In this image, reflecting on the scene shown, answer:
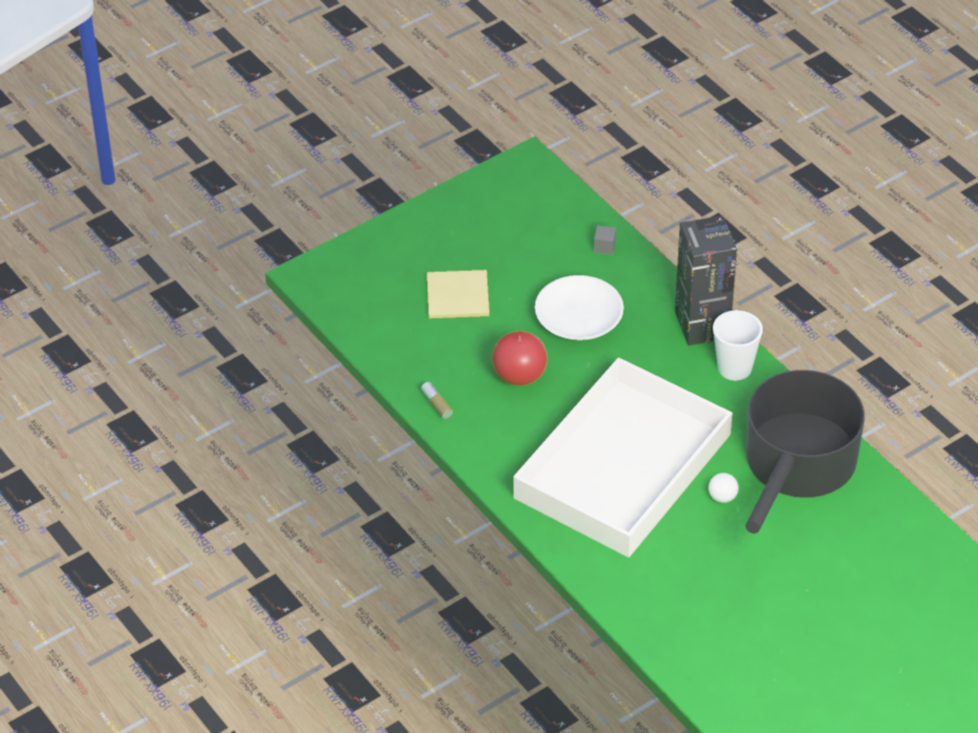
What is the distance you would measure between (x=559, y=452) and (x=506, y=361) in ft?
0.54

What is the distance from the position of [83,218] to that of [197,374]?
0.49m

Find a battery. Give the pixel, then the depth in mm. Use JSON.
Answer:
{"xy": [436, 400], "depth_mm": 4336}

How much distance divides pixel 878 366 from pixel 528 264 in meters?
1.07

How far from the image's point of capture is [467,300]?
4.49 metres

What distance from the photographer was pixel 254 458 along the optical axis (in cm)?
523.5

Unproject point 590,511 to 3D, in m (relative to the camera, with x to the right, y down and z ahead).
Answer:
(0.148, 0.211, 4.207)

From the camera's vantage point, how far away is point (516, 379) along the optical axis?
4338mm

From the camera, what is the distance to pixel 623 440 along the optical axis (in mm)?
4299

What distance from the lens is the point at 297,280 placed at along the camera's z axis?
4.53 m

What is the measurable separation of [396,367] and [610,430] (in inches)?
13.73

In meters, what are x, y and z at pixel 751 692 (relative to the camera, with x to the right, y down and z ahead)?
(0.362, 0.451, 3.990)

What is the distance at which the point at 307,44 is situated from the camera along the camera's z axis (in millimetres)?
5999

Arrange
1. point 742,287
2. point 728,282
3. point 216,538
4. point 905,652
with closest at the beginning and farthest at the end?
point 905,652 < point 728,282 < point 216,538 < point 742,287

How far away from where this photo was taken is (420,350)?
442.9 centimetres

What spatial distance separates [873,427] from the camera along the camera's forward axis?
17.299ft

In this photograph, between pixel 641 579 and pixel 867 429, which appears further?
pixel 867 429

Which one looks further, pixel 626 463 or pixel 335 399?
pixel 335 399

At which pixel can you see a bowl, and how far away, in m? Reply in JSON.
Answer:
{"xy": [579, 307], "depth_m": 4.482}
